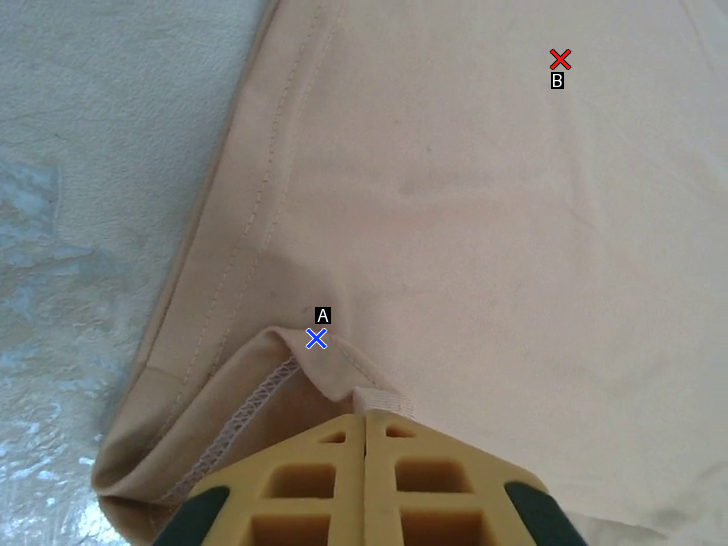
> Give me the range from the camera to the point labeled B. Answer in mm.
171 mm
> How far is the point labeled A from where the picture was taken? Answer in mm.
132 mm
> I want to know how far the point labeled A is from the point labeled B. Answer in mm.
142 mm
